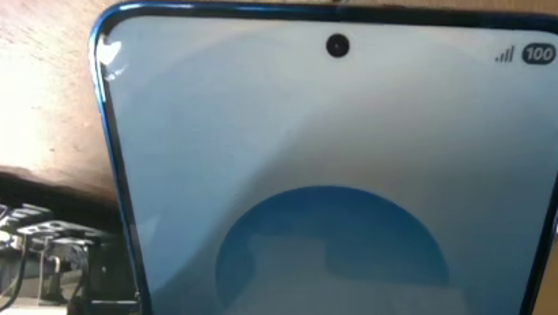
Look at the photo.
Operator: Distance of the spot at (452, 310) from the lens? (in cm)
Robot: About 7.4 cm
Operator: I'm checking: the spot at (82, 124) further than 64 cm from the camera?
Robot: No
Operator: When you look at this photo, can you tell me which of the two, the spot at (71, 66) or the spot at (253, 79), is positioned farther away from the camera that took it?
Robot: The spot at (71, 66)
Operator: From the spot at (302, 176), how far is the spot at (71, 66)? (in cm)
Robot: About 23.7 cm
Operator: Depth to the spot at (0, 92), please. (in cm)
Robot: About 29.6 cm
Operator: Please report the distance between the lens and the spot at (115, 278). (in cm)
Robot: About 52.4 cm
